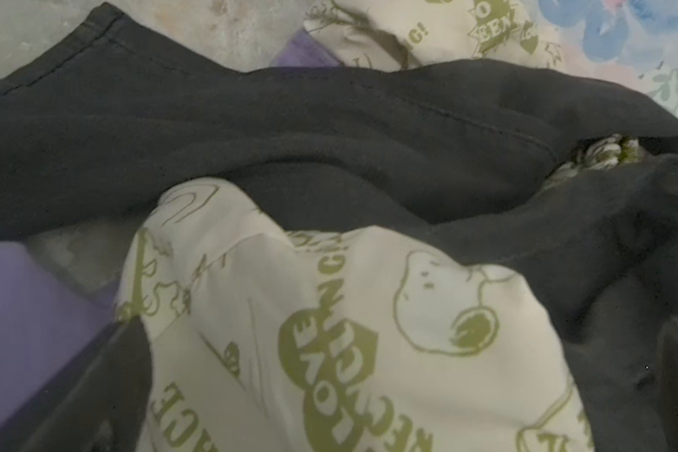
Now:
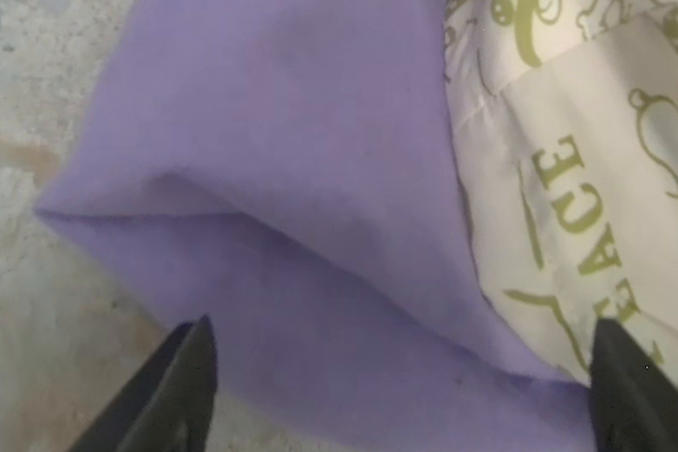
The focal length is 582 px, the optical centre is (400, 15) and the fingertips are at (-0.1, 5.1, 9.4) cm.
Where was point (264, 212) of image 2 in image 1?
out of view
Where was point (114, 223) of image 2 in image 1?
out of view
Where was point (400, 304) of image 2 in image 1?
out of view
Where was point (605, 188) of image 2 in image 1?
[199, 407]
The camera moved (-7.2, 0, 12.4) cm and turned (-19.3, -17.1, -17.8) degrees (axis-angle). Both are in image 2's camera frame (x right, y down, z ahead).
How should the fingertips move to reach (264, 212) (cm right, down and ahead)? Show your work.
In image 1: out of view, so can't triangulate
Depth by eye ≈ 10.4 cm
Right of the camera ≈ -2.4 cm
Down from the camera ≈ 3.3 cm
Offset = (right, down, depth) − fingertips = (-2.4, 3.3, 10.4) − (-0.1, 5.1, 9.4) = (-2.3, -1.8, 1.0) cm
Between the fingers? no
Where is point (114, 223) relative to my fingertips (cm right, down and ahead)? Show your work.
In image 1: out of view, so can't triangulate
Depth by eye ≈ 11.5 cm
Right of the camera ≈ -5.6 cm
Down from the camera ≈ 3.8 cm
Offset = (right, down, depth) − fingertips = (-5.6, 3.8, 11.5) − (-0.1, 5.1, 9.4) = (-5.5, -1.3, 2.1) cm
Between the fingers? no
